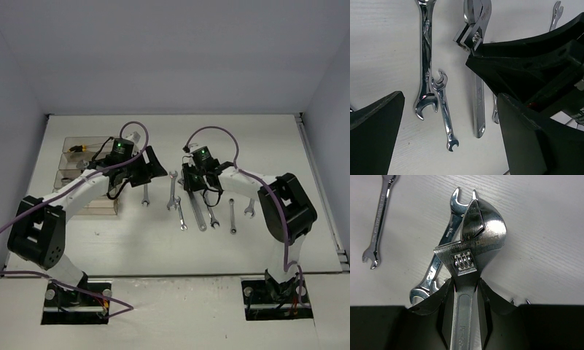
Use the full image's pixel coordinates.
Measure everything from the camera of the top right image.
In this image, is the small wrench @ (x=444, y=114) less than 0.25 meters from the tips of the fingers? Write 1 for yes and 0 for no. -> 1
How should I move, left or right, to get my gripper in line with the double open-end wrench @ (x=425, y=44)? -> Left.
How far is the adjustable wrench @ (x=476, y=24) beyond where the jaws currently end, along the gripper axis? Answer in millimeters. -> Around 100 millimeters to go.
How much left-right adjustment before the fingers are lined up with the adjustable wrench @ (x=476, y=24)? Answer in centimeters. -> For the adjustable wrench @ (x=476, y=24): 2.5 centimeters right.
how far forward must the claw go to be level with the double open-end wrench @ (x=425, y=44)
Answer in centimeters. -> Approx. 9.3 centimeters.
